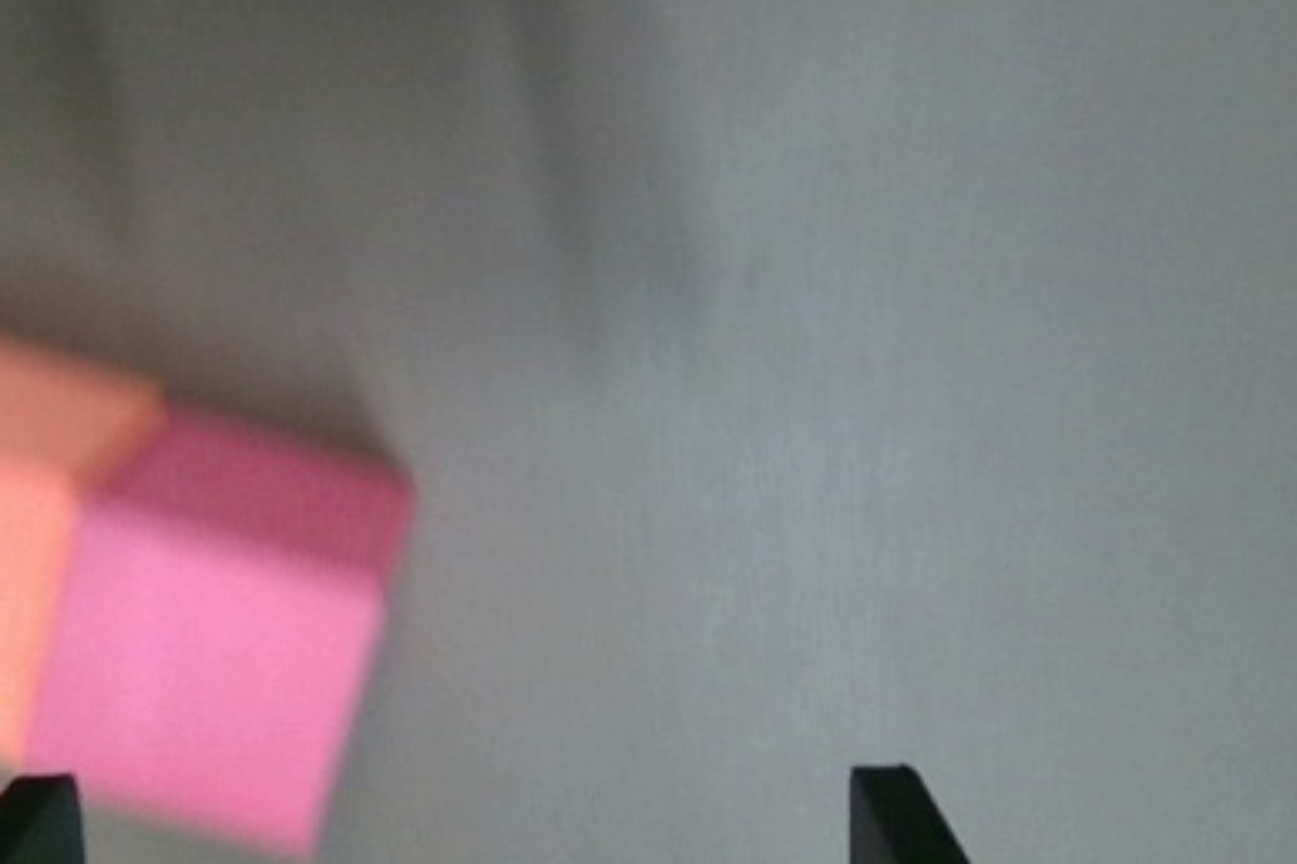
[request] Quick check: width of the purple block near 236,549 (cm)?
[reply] The width of the purple block near 236,549 is 6.0 cm.
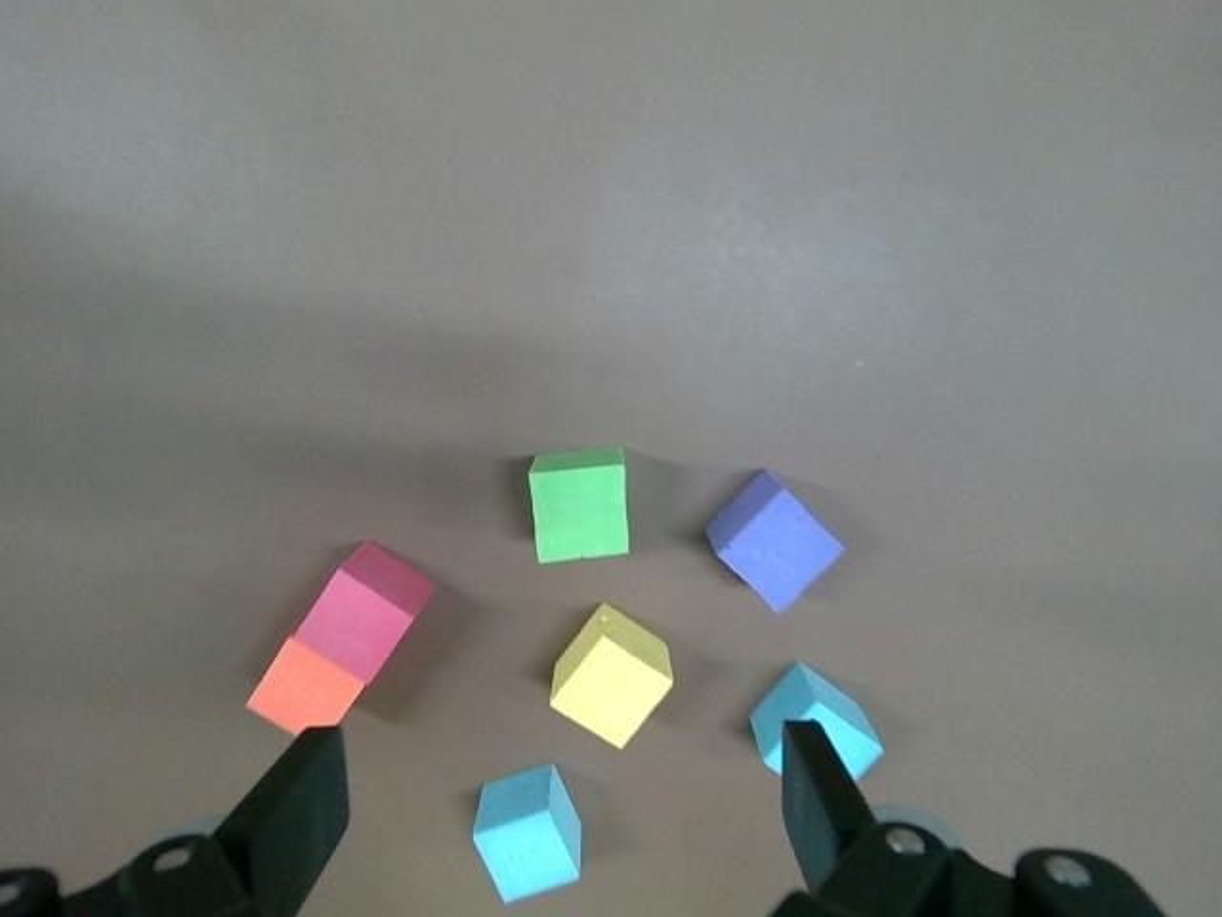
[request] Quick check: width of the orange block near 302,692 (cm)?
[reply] The width of the orange block near 302,692 is 6.0 cm.
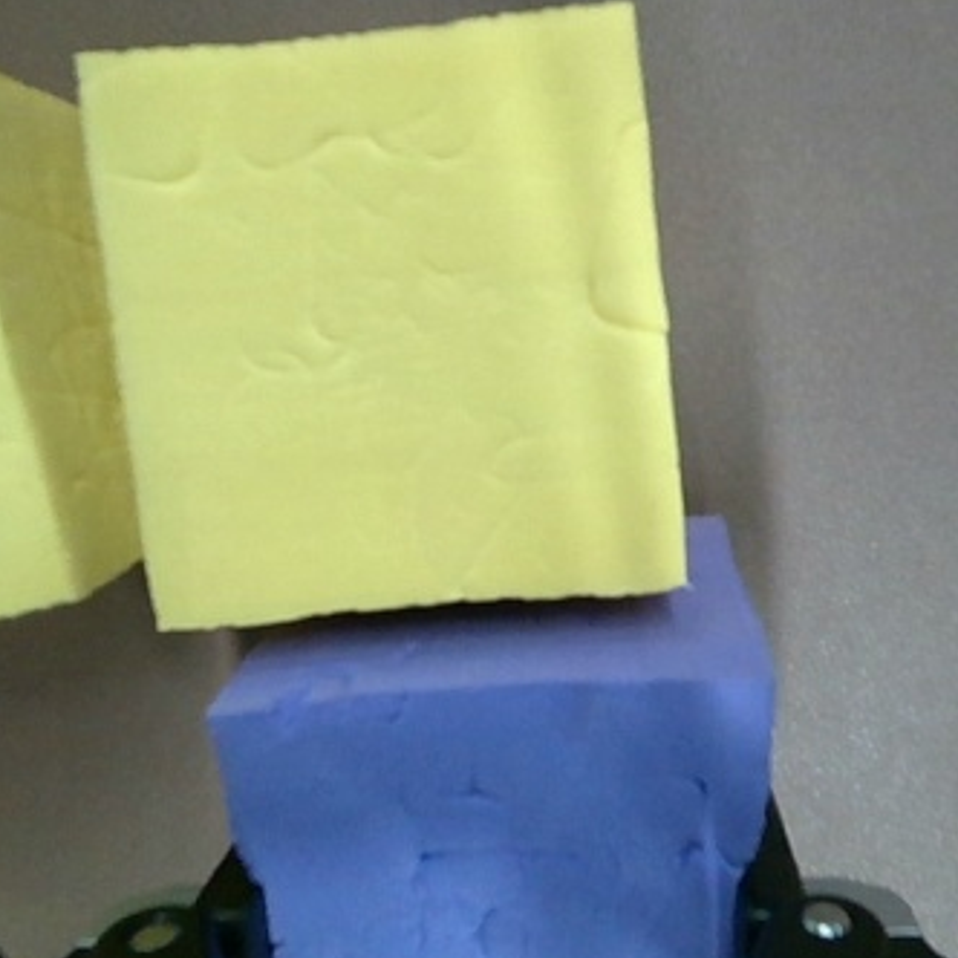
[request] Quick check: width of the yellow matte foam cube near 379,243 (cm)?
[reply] The width of the yellow matte foam cube near 379,243 is 6.0 cm.
